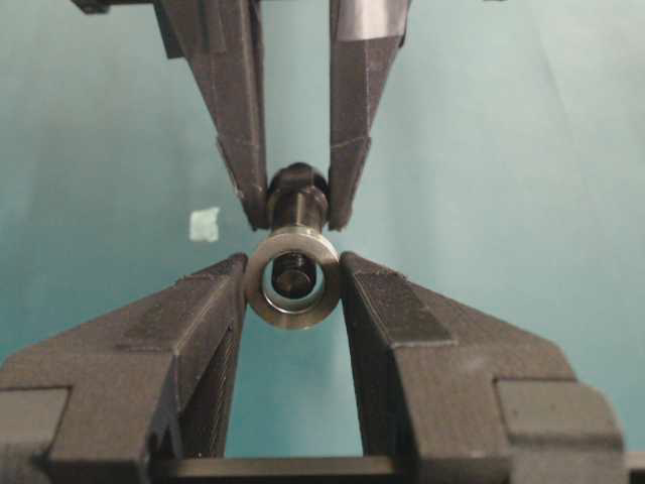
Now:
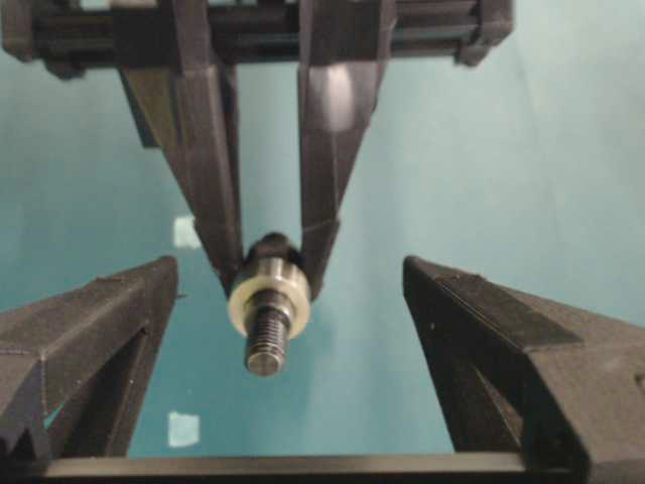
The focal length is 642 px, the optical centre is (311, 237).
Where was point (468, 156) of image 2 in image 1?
[494, 142]
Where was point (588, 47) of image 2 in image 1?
[613, 40]
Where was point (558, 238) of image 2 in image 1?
[596, 227]
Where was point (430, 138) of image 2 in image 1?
[454, 123]
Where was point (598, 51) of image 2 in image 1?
[624, 44]
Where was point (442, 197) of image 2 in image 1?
[469, 182]
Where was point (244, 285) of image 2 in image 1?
moved
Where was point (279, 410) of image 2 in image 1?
[292, 410]
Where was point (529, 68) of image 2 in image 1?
[554, 57]
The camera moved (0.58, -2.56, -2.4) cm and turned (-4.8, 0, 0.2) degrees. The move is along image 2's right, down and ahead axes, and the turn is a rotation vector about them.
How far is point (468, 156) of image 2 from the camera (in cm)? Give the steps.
Match in image 1: (494, 142)
Lens distortion: small
With the camera's turn undone = (494, 142) rotated by (4.8, 0, -0.2) degrees = (497, 86)
Disparity in y = 86 - 156 = -70 px
Pixels from centre = 86 - 237 = -151 px
Depth = (focal length * move down - pixels from centre * move ahead) / disparity = (642 * (-2.56) - (-151) * (-2.4)) / (-70) = (-1643.52 - 362.4) / (-70) = -2005.92 / (-70) = 28.7 cm
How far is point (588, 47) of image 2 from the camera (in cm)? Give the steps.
Match in image 1: (613, 40)
Lens distortion: small
With the camera's turn undone = (613, 40) rotated by (4.8, 0, -0.2) degrees = (621, -22)
Disparity in y = -22 - 47 = -69 px
Pixels from centre = -22 - 237 = -259 px
Depth = (focal length * move down - pixels from centre * move ahead) / disparity = (642 * (-2.56) - (-259) * (-2.4)) / (-69) = (-1643.52 - 621.6) / (-69) = -2265.12 / (-69) = 32.8 cm
